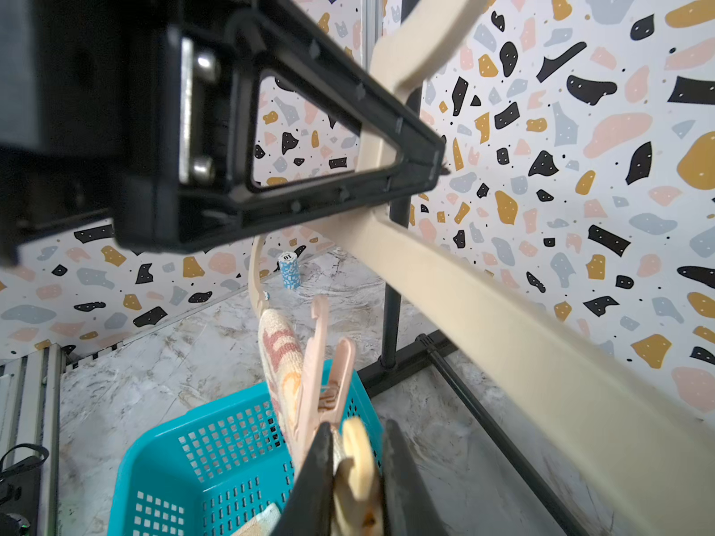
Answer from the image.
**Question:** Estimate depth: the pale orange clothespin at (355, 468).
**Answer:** Looks like 7.2 centimetres.

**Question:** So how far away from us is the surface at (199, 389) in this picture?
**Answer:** About 48.9 centimetres.

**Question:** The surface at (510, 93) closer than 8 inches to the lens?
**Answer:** no

